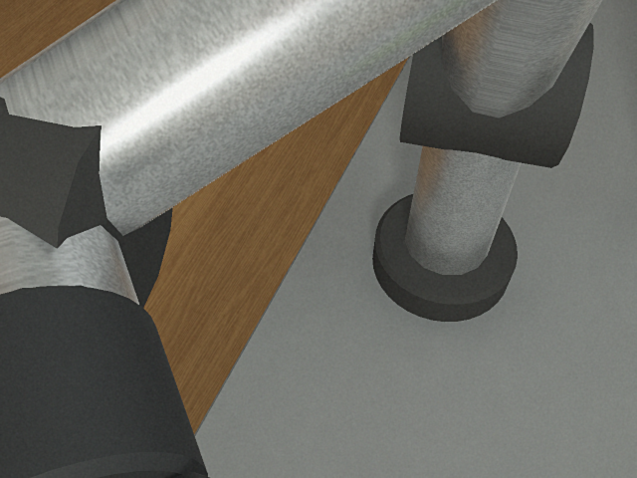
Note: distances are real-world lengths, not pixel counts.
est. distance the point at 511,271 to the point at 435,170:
132 millimeters
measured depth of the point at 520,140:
382 millimeters
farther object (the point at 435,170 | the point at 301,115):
the point at 435,170
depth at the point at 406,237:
532 millimeters
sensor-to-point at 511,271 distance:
525 millimeters
